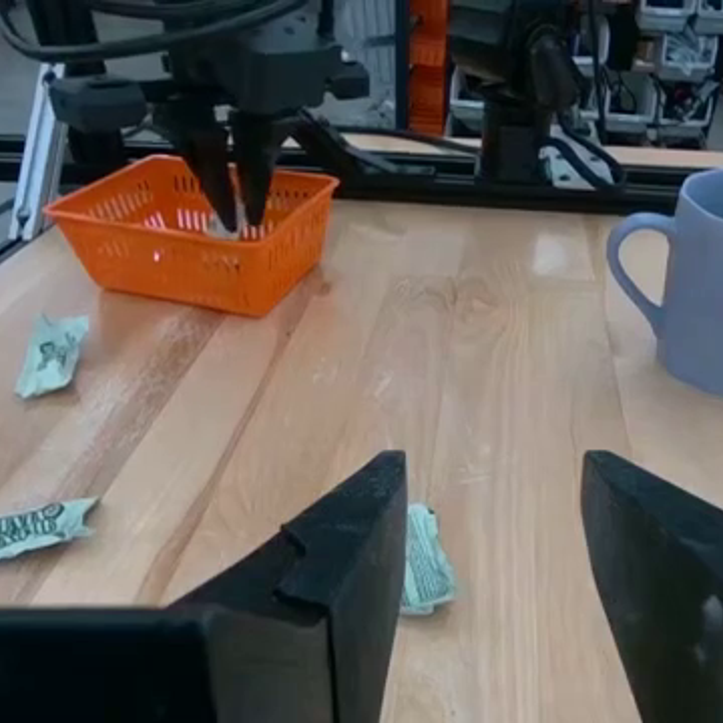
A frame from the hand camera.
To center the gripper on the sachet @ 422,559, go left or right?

left

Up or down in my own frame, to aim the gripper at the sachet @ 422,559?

down

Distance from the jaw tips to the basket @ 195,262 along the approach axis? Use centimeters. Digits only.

28

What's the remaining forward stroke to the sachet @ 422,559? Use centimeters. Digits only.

12

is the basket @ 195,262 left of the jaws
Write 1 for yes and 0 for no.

1

